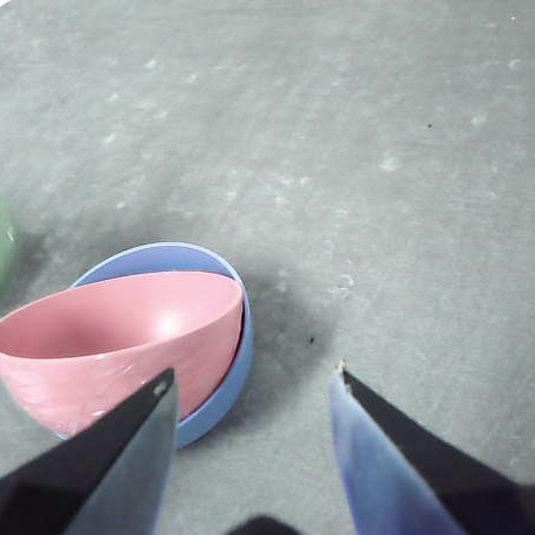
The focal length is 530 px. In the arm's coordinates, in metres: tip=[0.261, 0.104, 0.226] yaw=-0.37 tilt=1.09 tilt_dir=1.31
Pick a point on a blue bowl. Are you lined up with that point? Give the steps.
Blue bowl: pixel (160, 256)
Spot straight below the gripper: below the image
Gap right in the image ≈ -0.099 m
Gap up in the image ≈ 0.195 m
Image right, in the arm's axes = (cos(yaw), sin(yaw)) = (cos(-0.37), sin(-0.37)) = (0.932, -0.362)
Image up, in the arm's axes = (-sin(yaw), cos(yaw)) = (0.362, 0.932)
Move = gap right * image right + gap up * image up = -0.099 * (0.932, -0.362) + 0.195 * (0.362, 0.932) = (-0.022, 0.218) m
New position = tip + move = (0.261, 0.104) + (-0.022, 0.218) = (0.239, 0.322) m
Length of the move = sqrt((-0.022)^2 + 0.218^2) = 0.219 m
Lined up (within 0.02 m)? 0.219 >= 0.02, so no
